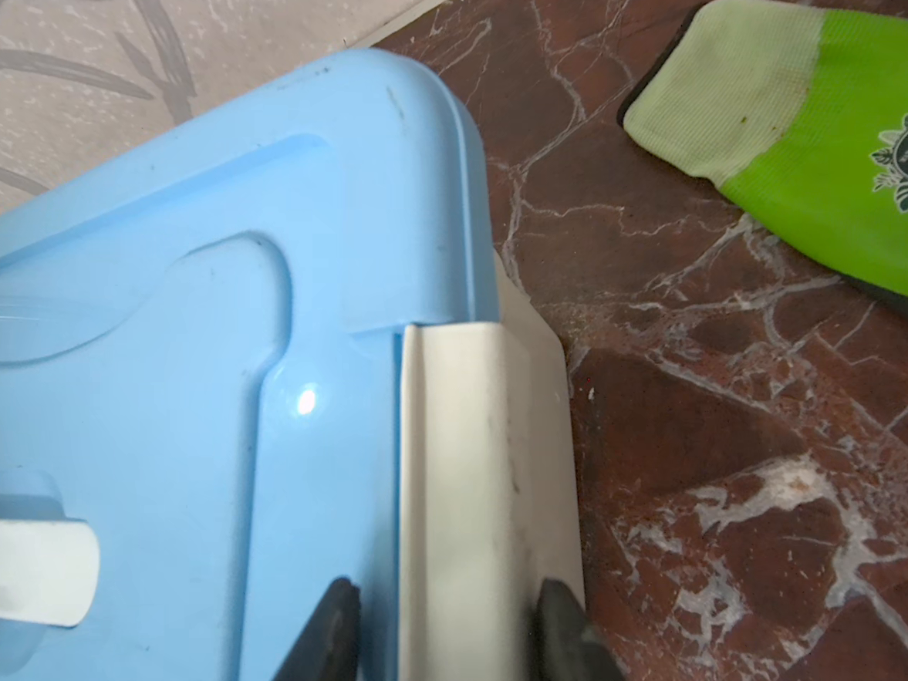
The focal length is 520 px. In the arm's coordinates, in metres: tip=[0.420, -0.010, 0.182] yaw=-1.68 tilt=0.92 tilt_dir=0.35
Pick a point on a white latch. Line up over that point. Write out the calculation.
White latch: at (473, 439)
Spot straight below the gripper: (435, 602)
Gap right in the picture ≈ 0.011 m
Gap up in the picture ≈ 0.025 m
Picture right, in the arm's axes = (cos(yaw), sin(yaw)) = (cos(-1.68), sin(-1.68)) = (-0.109, -0.994)
Picture up, in the arm's axes = (-sin(yaw), cos(yaw)) = (0.994, -0.109)
Move = gap right · picture right + gap up · picture up = 0.011 · (-0.109, -0.994) + 0.025 · (0.994, -0.109) = (0.024, -0.014) m
Target = tip + move = (0.420, -0.010) + (0.024, -0.014) = (0.444, -0.024) m
Length of the move = √(0.024² + (-0.014)²) = 0.028 m
Lined up to begin with (within 0.02 m)? 0.028 ≥ 0.02, so no
